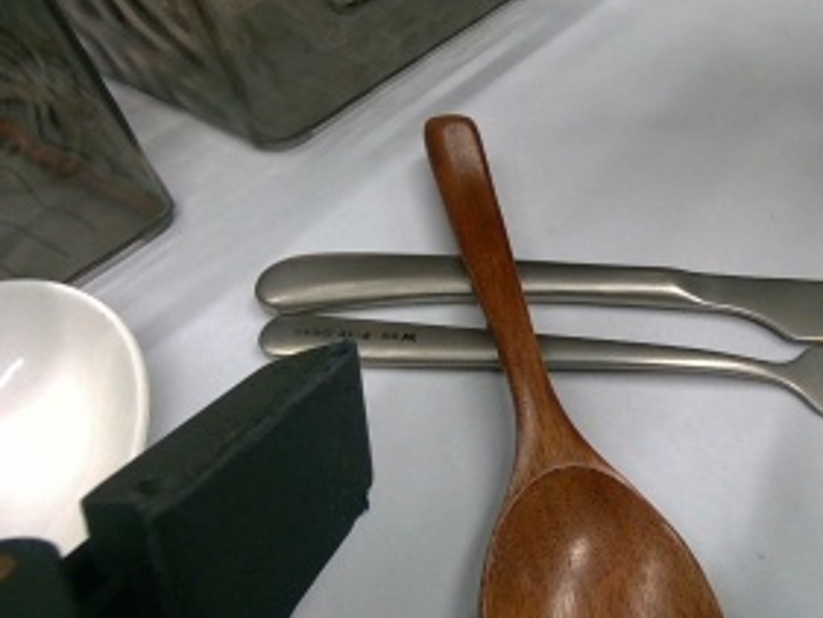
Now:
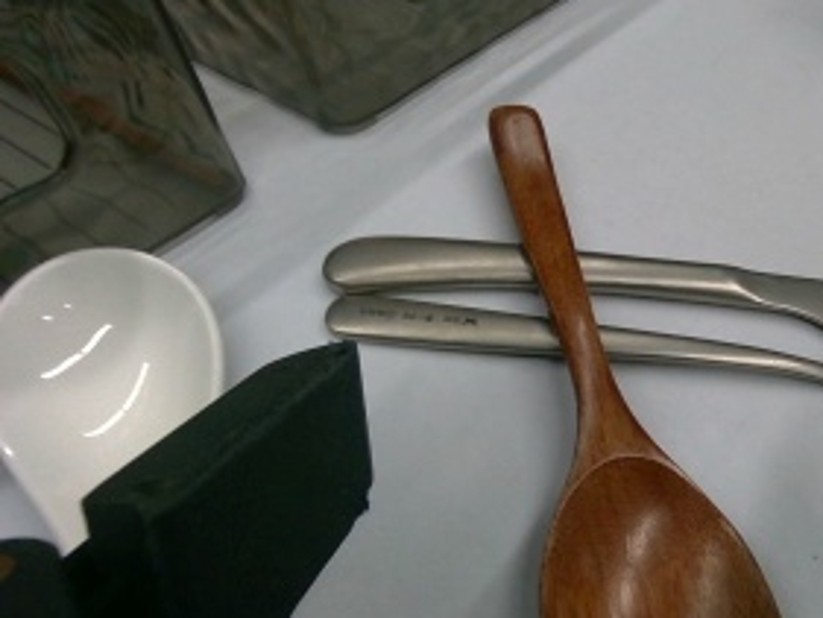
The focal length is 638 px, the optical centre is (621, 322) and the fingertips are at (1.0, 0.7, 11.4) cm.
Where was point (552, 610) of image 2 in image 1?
out of view
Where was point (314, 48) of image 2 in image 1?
[241, 63]
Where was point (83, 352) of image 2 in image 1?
out of view
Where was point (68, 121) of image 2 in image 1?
out of view
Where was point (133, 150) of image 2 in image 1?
[48, 174]
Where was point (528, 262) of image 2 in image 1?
[467, 273]
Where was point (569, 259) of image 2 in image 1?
[507, 269]
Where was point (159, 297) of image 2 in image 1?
[78, 329]
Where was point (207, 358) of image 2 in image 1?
[131, 390]
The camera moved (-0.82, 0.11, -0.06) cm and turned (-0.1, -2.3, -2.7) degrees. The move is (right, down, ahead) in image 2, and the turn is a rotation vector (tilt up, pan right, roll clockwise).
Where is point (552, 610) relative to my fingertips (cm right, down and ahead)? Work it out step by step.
Match in image 1: out of view, so can't triangulate
Depth ≈ 10.9 cm
Right of the camera = (x - centre x) * depth / focal length = (552 - 621) * 10.9 / 638 = -1.2 cm
Down from the camera = (y - centre y) * depth / focal length = (610 - 322) * 10.9 / 638 = 4.9 cm
From the fingertips = (right, down, depth) - fingertips = (-1.2, 4.9, 10.9) - (1.0, 0.7, 11.4) = (-2.2, 4.2, -0.5) cm
Would the fingertips close on that exact spot? no
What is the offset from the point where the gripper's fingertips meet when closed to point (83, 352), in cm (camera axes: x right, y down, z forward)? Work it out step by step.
Match in image 1: out of view, so can't triangulate
Depth ≈ 13.3 cm
Right of the camera = (x - centre x) * depth / focal length = (83 - 621) * 13.3 / 638 = -11.2 cm
Down from the camera = (y - centre y) * depth / focal length = (352 - 322) * 13.3 / 638 = 0.6 cm
From the fingertips = (right, down, depth) - fingertips = (-11.2, 0.6, 13.3) - (1.0, 0.7, 11.4) = (-12.2, -0.1, 1.9) cm
Would the fingertips close on that exact spot? no
